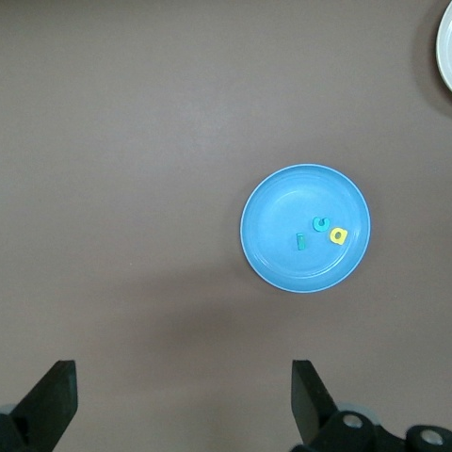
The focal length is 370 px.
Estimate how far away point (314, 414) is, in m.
0.116
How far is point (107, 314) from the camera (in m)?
0.595
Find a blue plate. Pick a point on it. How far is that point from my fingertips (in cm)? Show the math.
Where the fingertips would meet: pixel (185, 368), depth ≈ 16.4 cm
Blue plate: pixel (306, 217), depth ≈ 56.9 cm
Ahead = object depth - fingertip depth = 56.9 - 16.4 = 40.5 cm
Right of the fingertips ≈ 16.4 cm
Down from the fingertips ≈ -8.3 cm
Straight-line distance = √(ahead² + right² + down²) = √(40.5² + 16.4² + (-8.3)²) = 44.5 cm
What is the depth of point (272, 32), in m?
0.539
